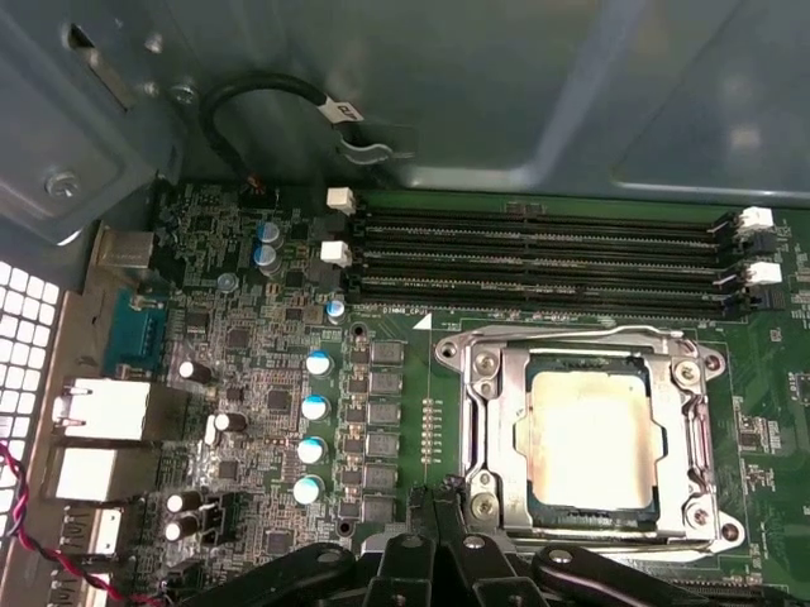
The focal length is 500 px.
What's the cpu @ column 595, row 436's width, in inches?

1.9

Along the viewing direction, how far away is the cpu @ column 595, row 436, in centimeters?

16.5

